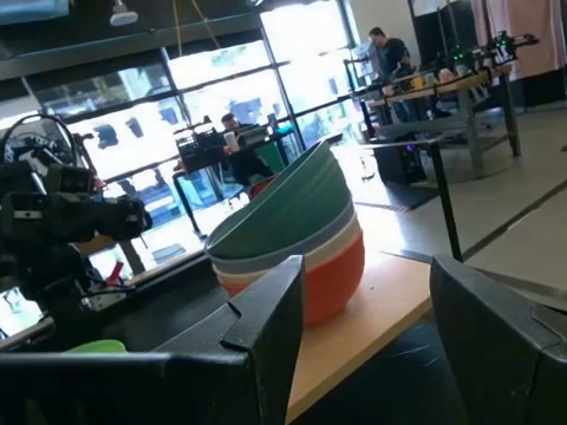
The end effector points straight at the smooth red bowl near (333, 279) after shifting 1.7 cm left and 12.3 cm down.
The left/right gap between the gripper fingers and the teal bowl near (304, 198) measures 4.0 cm left.
